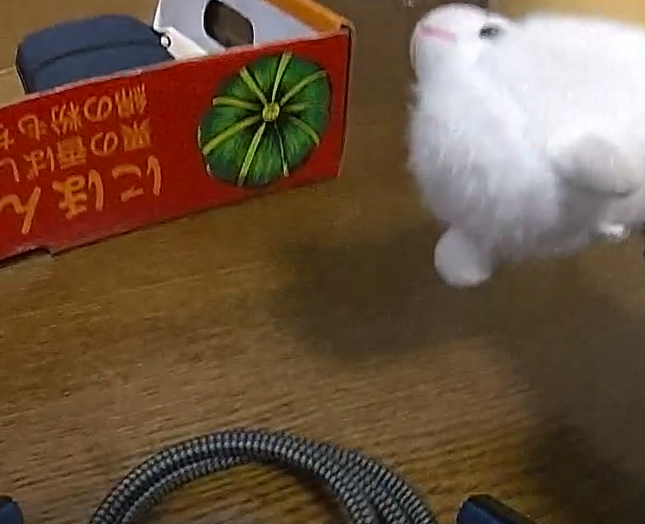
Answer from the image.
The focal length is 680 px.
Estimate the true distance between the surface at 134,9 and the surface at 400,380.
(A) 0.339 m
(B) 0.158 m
(A)
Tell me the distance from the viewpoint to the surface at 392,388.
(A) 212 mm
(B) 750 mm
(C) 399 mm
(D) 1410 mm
(A)
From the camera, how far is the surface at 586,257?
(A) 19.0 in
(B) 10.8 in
(B)
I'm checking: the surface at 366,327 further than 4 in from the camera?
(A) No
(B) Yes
(B)
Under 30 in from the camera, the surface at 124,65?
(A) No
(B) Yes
(B)
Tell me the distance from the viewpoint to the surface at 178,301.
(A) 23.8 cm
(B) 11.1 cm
(A)
